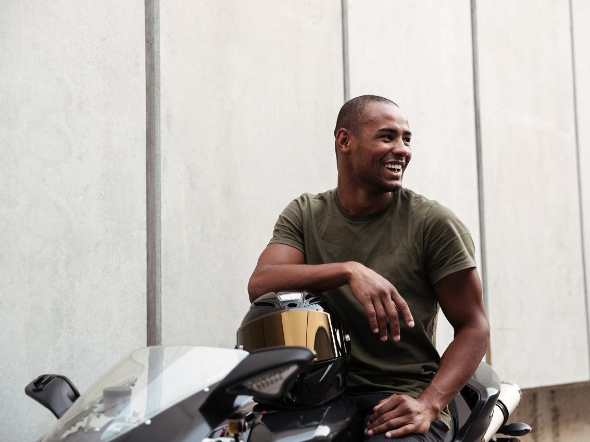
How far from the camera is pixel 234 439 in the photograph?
118 cm

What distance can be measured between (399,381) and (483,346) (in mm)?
271

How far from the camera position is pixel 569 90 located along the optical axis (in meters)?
5.64

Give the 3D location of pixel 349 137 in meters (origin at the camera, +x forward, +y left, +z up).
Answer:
(2.45, -0.20, 0.30)

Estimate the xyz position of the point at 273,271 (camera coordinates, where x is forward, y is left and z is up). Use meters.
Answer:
(2.15, 0.07, -0.16)

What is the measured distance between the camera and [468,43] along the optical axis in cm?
495

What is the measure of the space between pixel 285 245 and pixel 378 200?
36cm

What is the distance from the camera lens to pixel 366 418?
73.0 inches

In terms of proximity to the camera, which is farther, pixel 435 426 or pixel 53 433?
pixel 435 426

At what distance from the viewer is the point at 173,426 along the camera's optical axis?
1.14 metres

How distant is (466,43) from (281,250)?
3236 millimetres

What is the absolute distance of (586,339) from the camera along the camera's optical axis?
18.1 feet

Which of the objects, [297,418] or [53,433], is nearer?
[53,433]

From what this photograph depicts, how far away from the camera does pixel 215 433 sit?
3.95 feet

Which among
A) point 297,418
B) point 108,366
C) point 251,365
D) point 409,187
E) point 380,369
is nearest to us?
point 251,365

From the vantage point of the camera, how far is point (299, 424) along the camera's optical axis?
1.60m

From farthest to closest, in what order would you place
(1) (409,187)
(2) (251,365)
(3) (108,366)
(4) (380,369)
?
1. (1) (409,187)
2. (3) (108,366)
3. (4) (380,369)
4. (2) (251,365)

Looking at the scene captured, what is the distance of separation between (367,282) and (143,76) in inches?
69.4

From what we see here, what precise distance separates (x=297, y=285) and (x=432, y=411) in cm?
53

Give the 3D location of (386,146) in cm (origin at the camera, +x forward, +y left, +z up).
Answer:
(230, -31, 25)

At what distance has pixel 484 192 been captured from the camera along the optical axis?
4.90 meters

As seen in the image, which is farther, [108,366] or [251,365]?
[108,366]

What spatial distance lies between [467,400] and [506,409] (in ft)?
1.62
